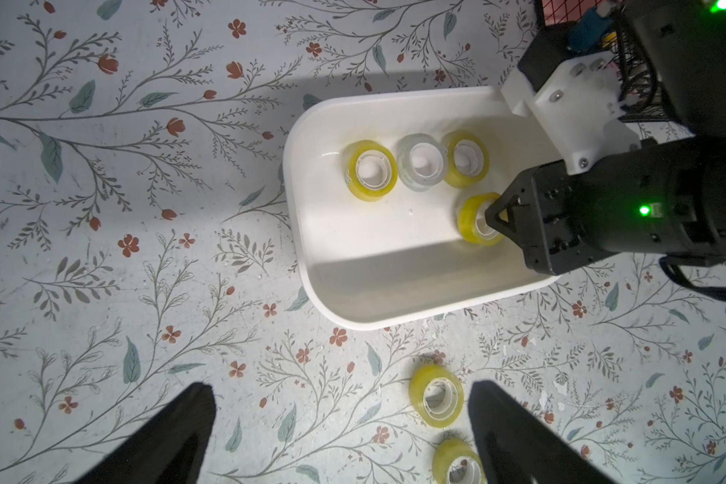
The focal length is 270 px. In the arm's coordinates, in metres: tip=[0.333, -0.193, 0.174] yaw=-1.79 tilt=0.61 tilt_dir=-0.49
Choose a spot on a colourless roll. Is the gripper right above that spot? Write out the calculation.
Colourless roll: pixel (420, 161)
Where the gripper would land: (306, 321)
Gap right in the image ~ 0.114 m
Gap up in the image ~ 0.148 m
Image right, in the arm's axes = (cos(yaw), sin(yaw)) = (cos(-1.79), sin(-1.79)) = (-0.217, -0.976)
Image up, in the arm's axes = (-sin(yaw), cos(yaw)) = (0.976, -0.217)
Move = gap right * image right + gap up * image up = 0.114 * (-0.217, -0.976) + 0.148 * (0.976, -0.217) = (0.120, -0.143) m
Target = tip + move = (0.333, -0.193) + (0.120, -0.143) = (0.453, -0.336) m
Length of the move = sqrt(0.120**2 + (-0.143)**2) = 0.187 m
Lined up (within 0.02 m)? 0.187 >= 0.02, so no
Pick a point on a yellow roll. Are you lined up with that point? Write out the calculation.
Yellow roll: pixel (372, 170)
Where the gripper would land: (306, 321)
Gap right in the image ~ 0.063 m
Gap up in the image ~ 0.137 m
Image right, in the arm's axes = (cos(yaw), sin(yaw)) = (cos(-1.79), sin(-1.79)) = (-0.217, -0.976)
Image up, in the arm's axes = (-sin(yaw), cos(yaw)) = (0.976, -0.217)
Move = gap right * image right + gap up * image up = 0.063 * (-0.217, -0.976) + 0.137 * (0.976, -0.217) = (0.120, -0.091) m
Target = tip + move = (0.333, -0.193) + (0.120, -0.091) = (0.453, -0.284) m
Length of the move = sqrt(0.120**2 + (-0.091)**2) = 0.151 m
Lined up (within 0.02 m)? 0.151 >= 0.02, so no
